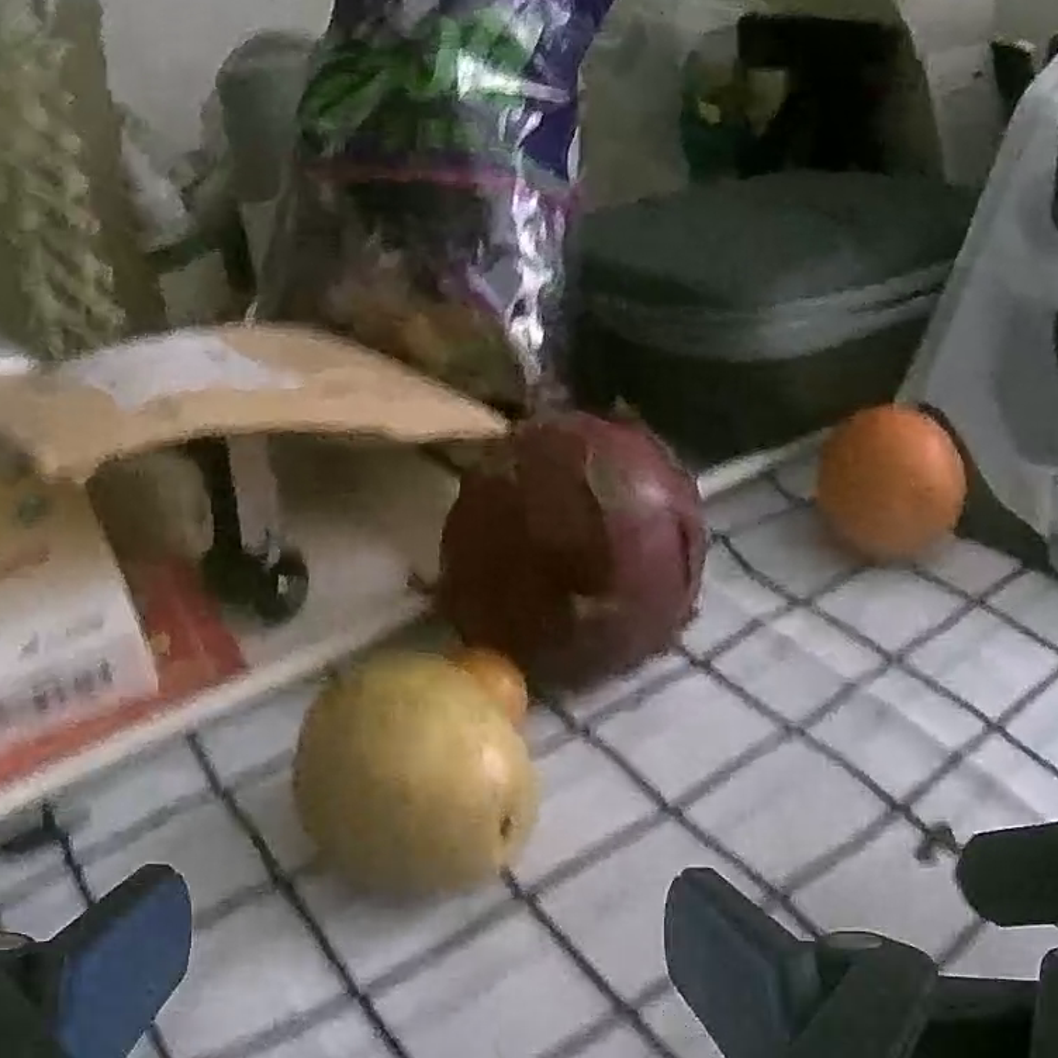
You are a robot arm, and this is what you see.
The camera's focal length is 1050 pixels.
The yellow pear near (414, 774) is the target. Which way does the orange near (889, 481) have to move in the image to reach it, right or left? left
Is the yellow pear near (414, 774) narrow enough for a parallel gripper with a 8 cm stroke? yes
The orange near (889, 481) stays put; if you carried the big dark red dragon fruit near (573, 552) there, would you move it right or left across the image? right
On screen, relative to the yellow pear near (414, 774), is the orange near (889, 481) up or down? up
